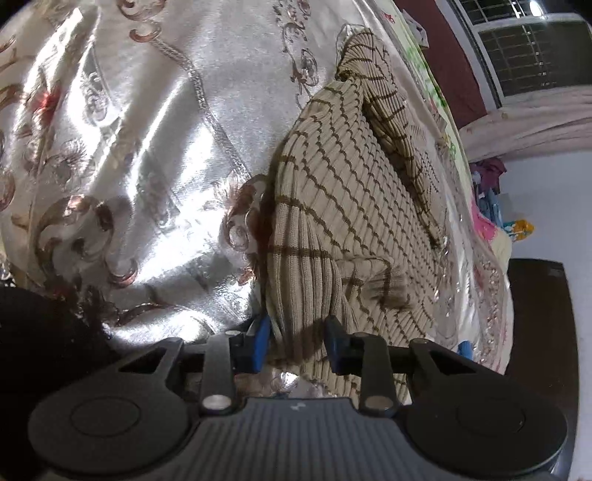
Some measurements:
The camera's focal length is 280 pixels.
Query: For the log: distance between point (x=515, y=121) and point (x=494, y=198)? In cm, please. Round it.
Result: Approx. 70cm
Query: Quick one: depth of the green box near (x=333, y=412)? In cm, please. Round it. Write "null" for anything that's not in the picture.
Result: null
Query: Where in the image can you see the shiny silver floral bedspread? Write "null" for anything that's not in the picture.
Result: (x=148, y=148)
